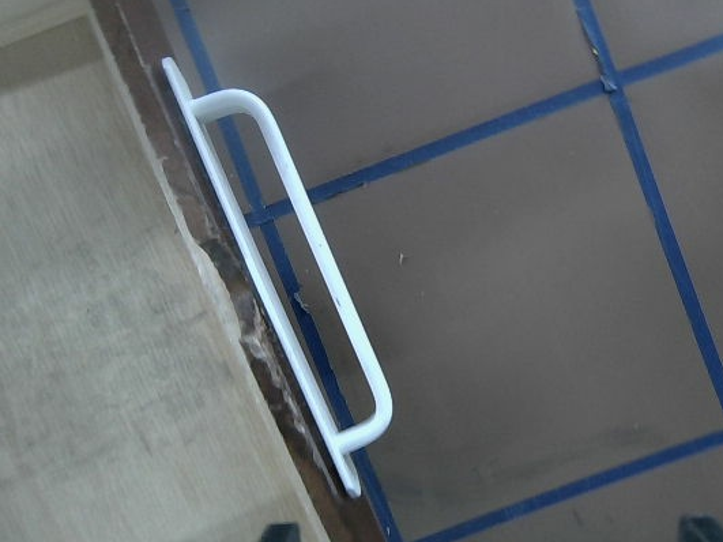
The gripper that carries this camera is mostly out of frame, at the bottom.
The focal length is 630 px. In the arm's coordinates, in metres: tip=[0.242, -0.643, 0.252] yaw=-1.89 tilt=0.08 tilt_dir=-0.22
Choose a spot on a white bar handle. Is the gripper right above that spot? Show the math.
White bar handle: at (215, 105)
Going straight down, the gripper lands at: (464, 386)
Gap right in the image ≈ -0.102 m
Gap up in the image ≈ 0.141 m
Image right, in the arm's axes = (cos(yaw), sin(yaw)) = (cos(-1.89), sin(-1.89)) = (-0.314, -0.949)
Image up, in the arm's axes = (-sin(yaw), cos(yaw)) = (0.949, -0.314)
Move = gap right · image right + gap up · image up = -0.102 · (-0.314, -0.949) + 0.141 · (0.949, -0.314) = (0.166, 0.053) m
New position = tip + move = (0.242, -0.643) + (0.166, 0.053) = (0.408, -0.590) m
Distance to move = √(0.166² + 0.053²) = 0.174 m
Lined up (within 0.02 m)? 0.174 ≥ 0.02, so no
